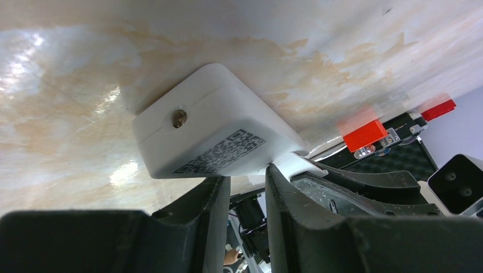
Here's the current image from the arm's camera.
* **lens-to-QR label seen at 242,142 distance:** 8 centimetres
